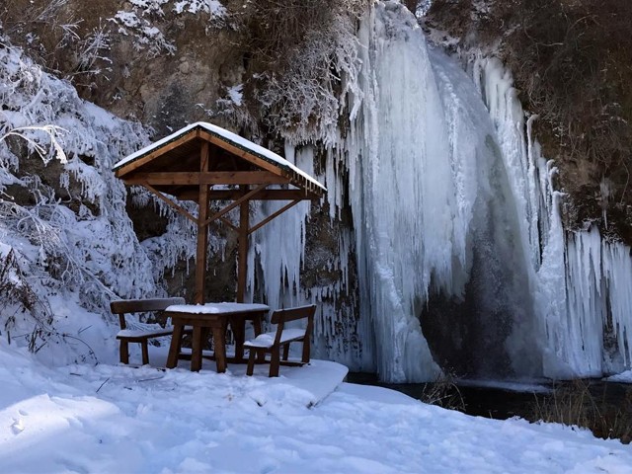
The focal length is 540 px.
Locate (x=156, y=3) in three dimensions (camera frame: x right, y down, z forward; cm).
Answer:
(-313, -459, 1066)

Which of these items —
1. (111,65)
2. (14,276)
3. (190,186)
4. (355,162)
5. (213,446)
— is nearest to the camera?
(213,446)

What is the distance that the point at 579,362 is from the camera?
12109 mm

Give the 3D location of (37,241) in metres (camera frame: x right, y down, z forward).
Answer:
(-3.62, 0.06, 7.04)

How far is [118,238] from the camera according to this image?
862 cm

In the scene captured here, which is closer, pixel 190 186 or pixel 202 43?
pixel 190 186

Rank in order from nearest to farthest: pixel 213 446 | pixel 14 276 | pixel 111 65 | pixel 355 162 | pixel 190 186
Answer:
pixel 213 446
pixel 14 276
pixel 190 186
pixel 111 65
pixel 355 162

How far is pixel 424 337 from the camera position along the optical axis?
12.6m

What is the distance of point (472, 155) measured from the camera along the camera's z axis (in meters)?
12.3

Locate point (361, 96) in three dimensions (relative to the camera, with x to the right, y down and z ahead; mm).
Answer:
(1010, -3094, 11938)

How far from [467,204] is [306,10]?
216 inches

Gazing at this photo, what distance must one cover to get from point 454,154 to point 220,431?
964cm

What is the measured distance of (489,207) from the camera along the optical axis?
12.4 meters

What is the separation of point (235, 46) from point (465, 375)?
354 inches

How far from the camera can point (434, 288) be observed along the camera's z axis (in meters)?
12.5

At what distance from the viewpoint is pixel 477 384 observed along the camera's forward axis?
11625 mm

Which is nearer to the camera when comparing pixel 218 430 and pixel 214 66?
pixel 218 430

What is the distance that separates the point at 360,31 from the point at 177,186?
6998 mm

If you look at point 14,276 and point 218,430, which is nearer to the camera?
point 218,430

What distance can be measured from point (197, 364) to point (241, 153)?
243cm

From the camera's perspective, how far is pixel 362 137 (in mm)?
12039

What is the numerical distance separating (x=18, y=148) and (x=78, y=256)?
1832 mm

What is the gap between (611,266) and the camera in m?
12.4
